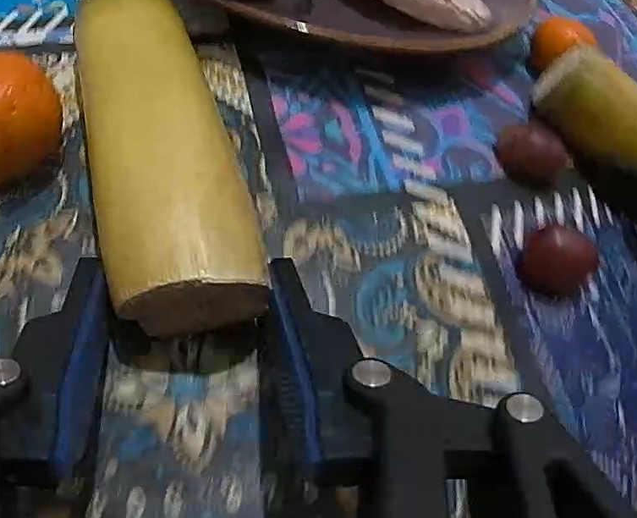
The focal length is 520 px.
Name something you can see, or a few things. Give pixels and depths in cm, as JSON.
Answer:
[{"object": "brown plate", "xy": [509, 4], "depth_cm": 19.6}]

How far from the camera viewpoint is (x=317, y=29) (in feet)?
0.501

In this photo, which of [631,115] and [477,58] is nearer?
[631,115]

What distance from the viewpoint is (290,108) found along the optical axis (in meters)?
0.165

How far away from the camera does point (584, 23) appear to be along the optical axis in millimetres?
247

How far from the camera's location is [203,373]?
121 mm

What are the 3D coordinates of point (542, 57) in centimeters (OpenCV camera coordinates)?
(10.3, -8.0, 20.2)

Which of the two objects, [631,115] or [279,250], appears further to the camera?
[631,115]

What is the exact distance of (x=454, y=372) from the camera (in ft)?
0.443

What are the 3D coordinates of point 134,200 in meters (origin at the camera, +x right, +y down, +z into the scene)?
(-0.039, -0.012, 0.106)

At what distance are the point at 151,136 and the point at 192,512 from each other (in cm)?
8.7

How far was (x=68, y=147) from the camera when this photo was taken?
13.9 centimetres

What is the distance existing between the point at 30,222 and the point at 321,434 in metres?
0.099

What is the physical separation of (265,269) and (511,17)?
15.4 centimetres

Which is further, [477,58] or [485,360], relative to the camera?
[477,58]

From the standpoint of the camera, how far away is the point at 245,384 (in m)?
0.122

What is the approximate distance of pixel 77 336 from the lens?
84 mm
